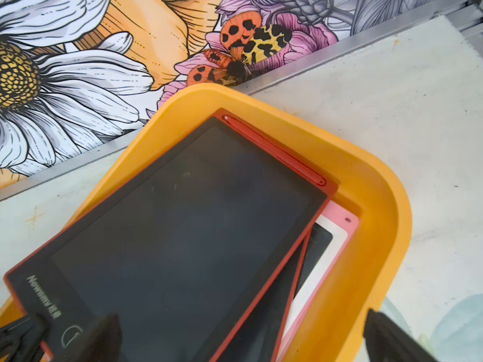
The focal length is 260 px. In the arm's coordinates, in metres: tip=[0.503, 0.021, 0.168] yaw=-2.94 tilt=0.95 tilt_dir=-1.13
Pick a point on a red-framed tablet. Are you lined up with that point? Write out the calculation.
Red-framed tablet: pixel (174, 256)
Going straight down, the gripper lands at: (298, 316)
Offset right in the image ≈ -0.082 m
Offset up in the image ≈ 0.038 m
Image right, in the arm's axes = (cos(yaw), sin(yaw)) = (cos(-2.94), sin(-2.94)) = (-0.980, -0.200)
Image up, in the arm's axes = (-sin(yaw), cos(yaw)) = (0.200, -0.980)
Move = offset right × image right + offset up × image up = -0.082 × (-0.980, -0.200) + 0.038 × (0.200, -0.980) = (0.088, -0.021) m
New position = tip + move = (0.503, 0.021) + (0.088, -0.021) = (0.591, 0.000) m
Distance to move = √(0.088² + (-0.021)²) = 0.090 m
Lined up (within 0.02 m)? 0.090 ≥ 0.02, so no
